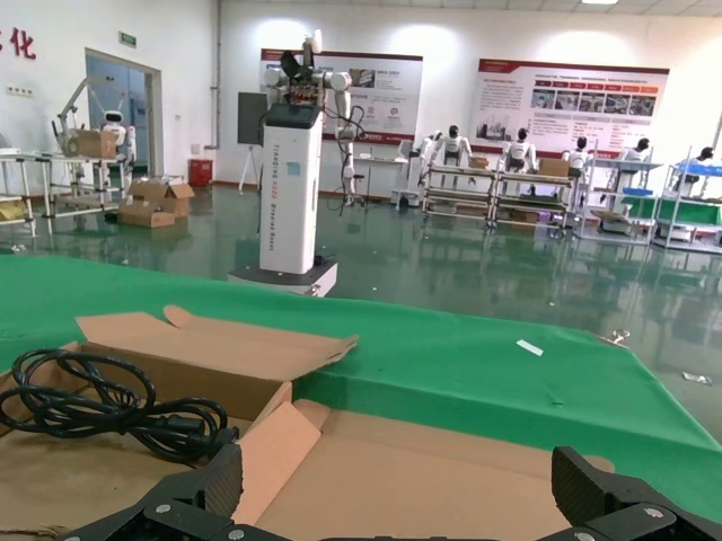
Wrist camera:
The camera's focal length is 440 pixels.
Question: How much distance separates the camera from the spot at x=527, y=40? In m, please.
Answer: That's 5.91 m.

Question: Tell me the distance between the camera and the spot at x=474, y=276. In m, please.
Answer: Approximately 3.83 m.

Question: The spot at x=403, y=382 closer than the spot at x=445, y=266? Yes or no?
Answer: Yes.

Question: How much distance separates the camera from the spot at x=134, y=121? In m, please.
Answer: I'd estimate 5.90 m.

